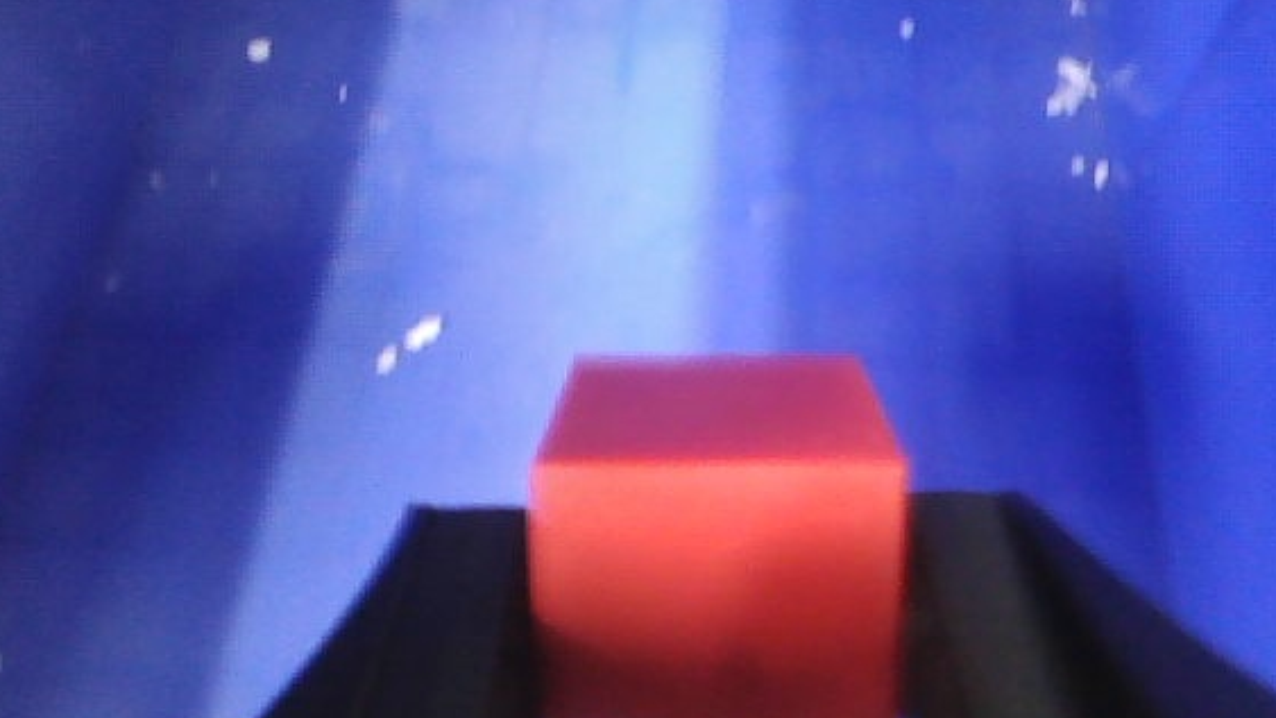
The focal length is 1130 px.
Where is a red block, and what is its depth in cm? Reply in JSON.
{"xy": [717, 519], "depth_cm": 9.8}
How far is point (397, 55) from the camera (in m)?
0.38
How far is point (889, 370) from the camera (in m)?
0.32
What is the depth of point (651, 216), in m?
0.34
